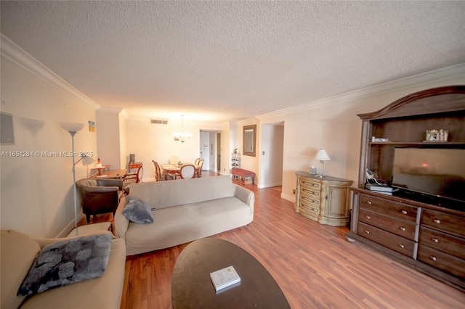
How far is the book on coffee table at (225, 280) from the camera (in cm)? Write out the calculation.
Edge pixels: (212, 283), (238, 273)
Real size ≈ 20.7 cm
Size in pixels = √((238 − 212)² + (283 − 273)²) = 28 px
Focal length ≈ 160 px
Depth = focal length × real size ÷ size in pixels = 160 × 20.7 ÷ 28 = 118.3 cm
